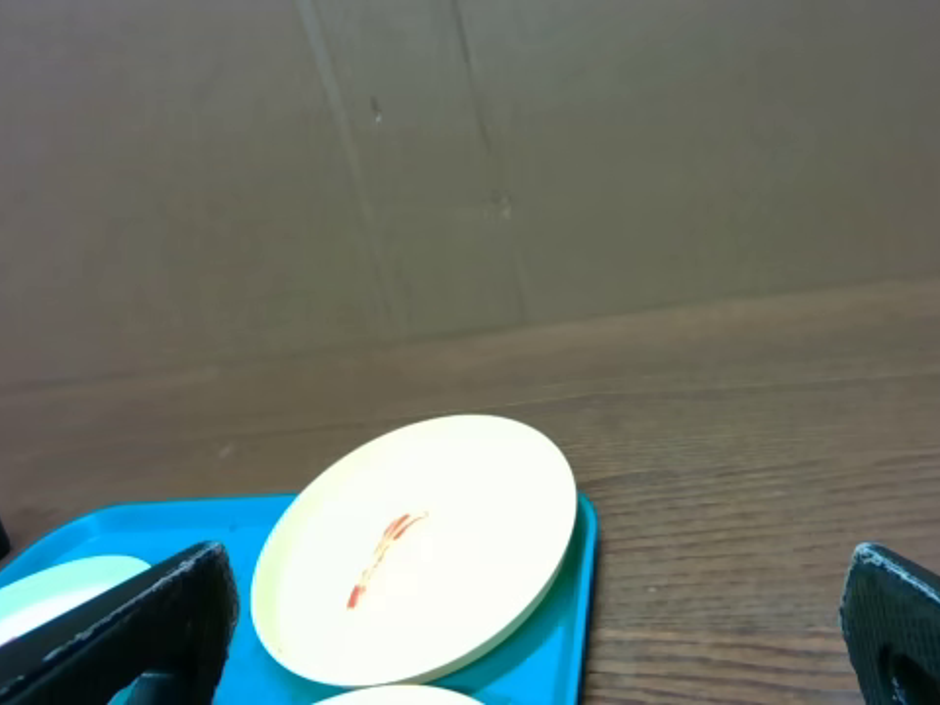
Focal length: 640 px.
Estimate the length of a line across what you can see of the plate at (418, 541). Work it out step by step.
Actual size ≈ 17.9 cm
Opposite edges: (257, 633), (570, 476)
Size in pixels = sqrt((570 - 257)^2 + (633 - 476)^2) = 350 px
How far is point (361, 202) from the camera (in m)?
0.640
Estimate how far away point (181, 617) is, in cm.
8.2
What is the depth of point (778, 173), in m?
0.549
